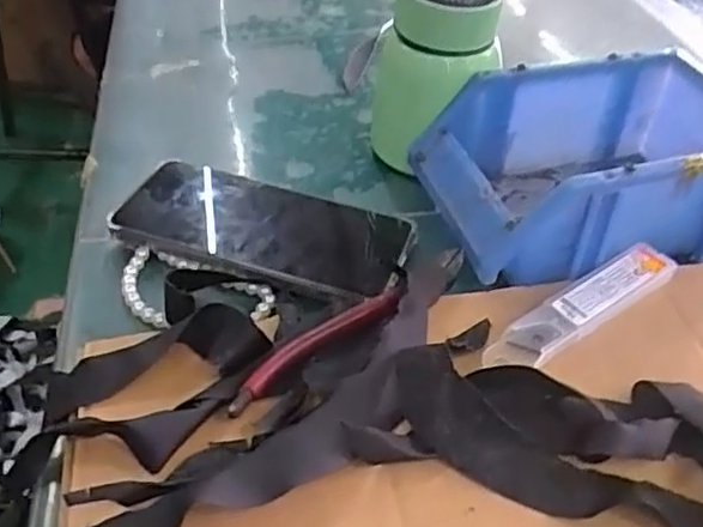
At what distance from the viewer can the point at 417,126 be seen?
0.471 m

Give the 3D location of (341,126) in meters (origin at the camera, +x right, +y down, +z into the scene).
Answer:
(-0.007, -0.102, 0.546)

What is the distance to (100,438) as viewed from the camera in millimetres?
314

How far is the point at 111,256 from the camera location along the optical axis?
0.423m

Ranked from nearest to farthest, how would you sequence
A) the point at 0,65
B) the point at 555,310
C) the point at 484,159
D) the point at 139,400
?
the point at 139,400 → the point at 555,310 → the point at 484,159 → the point at 0,65

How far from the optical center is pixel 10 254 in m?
1.628

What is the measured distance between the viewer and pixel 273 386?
0.330 meters

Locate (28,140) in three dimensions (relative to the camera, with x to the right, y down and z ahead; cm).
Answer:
(-94.4, -35.8, 214.3)

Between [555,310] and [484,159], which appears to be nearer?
[555,310]

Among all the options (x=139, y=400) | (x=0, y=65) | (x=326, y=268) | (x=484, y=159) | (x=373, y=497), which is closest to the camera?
(x=373, y=497)

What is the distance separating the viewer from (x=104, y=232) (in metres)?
0.429

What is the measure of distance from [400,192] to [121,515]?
27.6 centimetres

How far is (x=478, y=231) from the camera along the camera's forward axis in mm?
393

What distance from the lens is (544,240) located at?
384 mm

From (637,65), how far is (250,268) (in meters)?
0.279

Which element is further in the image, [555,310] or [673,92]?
[673,92]

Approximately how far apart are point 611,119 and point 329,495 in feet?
1.077

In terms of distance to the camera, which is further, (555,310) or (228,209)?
(228,209)

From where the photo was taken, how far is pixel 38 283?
1.655 m

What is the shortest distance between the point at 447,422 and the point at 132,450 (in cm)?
13.2

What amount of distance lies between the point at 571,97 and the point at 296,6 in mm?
331

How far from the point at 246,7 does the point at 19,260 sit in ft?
3.827

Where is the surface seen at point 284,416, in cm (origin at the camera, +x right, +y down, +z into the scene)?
(-2.8, 6.4, 31.0)
